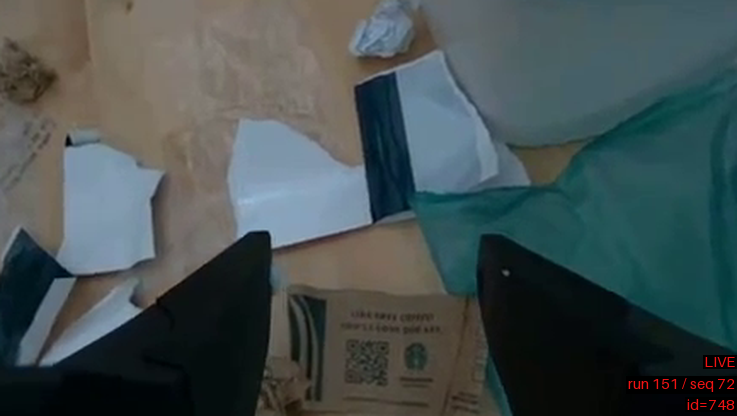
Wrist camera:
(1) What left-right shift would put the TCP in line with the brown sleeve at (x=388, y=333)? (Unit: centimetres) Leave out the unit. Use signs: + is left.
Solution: -2.3
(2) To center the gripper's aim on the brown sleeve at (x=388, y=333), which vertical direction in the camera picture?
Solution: down
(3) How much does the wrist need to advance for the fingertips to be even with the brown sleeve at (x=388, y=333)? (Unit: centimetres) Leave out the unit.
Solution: 14.1
